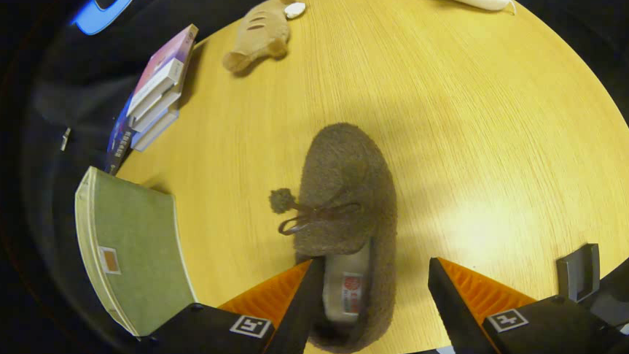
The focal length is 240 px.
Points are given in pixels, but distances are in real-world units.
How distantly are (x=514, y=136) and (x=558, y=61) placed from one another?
0.599 feet

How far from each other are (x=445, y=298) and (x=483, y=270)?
0.121 m

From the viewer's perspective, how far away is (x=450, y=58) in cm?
23.0

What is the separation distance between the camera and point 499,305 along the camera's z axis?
6.6 cm

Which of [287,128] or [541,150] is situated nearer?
[541,150]

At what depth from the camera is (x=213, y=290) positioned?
309mm

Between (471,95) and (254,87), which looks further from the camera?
(254,87)

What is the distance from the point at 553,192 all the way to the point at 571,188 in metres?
0.027

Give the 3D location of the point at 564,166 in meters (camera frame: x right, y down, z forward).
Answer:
(0.253, -0.011, 0.145)

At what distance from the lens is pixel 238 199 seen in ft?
1.021

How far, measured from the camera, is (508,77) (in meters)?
0.191

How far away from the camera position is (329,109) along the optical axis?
28.3 cm

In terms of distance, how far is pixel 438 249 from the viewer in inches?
7.58

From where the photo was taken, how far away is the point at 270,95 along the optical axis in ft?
1.099

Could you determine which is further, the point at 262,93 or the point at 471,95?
the point at 262,93

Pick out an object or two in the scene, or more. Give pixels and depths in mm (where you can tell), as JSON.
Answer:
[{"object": "fuzzy brown slipper", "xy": [347, 220], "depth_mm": 168}, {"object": "green box", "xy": [135, 255]}, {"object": "plush toy", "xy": [259, 29], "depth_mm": 332}, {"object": "wooden table", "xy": [485, 139], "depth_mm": 194}]

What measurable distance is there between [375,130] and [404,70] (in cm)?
10.2

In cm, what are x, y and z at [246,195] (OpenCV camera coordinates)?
(-9.0, 2.8, 30.6)
